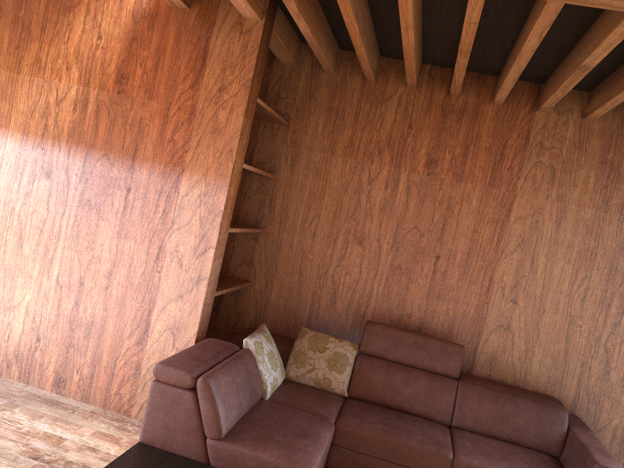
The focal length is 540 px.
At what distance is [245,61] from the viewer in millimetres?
2906

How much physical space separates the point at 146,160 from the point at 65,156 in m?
0.51

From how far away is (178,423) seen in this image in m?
2.38

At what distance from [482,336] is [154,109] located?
244 centimetres

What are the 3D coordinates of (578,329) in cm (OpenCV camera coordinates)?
(162, 58, 340)

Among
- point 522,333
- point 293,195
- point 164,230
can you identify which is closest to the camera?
point 164,230

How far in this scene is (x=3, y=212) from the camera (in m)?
3.18

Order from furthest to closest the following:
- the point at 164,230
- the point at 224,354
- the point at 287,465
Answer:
the point at 164,230 > the point at 224,354 > the point at 287,465

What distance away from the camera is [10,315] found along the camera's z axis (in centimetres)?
318

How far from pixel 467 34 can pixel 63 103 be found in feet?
7.39

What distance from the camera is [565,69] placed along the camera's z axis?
283 centimetres

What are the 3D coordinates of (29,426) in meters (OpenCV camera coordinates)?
(-1.46, 0.95, 2.70)

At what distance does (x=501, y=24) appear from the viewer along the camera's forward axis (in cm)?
267

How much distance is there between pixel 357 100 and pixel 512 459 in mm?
2361

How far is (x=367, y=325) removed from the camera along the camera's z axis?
3.43 metres

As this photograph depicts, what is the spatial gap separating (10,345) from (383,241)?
7.79 ft

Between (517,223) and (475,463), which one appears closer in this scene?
(475,463)

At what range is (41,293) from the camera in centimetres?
314

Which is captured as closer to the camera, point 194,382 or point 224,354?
point 194,382

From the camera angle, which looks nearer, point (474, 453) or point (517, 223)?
point (474, 453)

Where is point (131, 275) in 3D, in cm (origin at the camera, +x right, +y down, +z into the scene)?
(-107, 21, 304)

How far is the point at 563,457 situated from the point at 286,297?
1931 millimetres

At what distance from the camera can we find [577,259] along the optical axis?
3.39 metres
